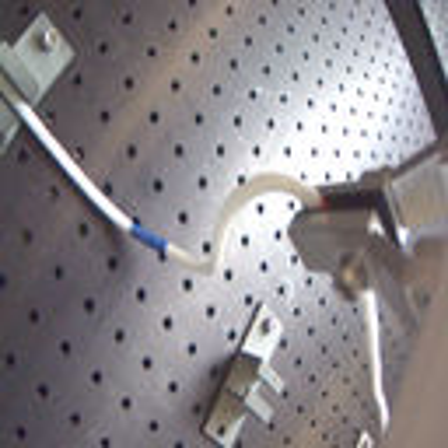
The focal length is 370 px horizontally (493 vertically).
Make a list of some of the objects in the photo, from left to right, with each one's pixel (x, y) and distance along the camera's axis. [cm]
white cable: [8, 92], 17.8 cm
metal bracket: [33, 64], 19.1 cm
metal bracket: [239, 397], 25.2 cm

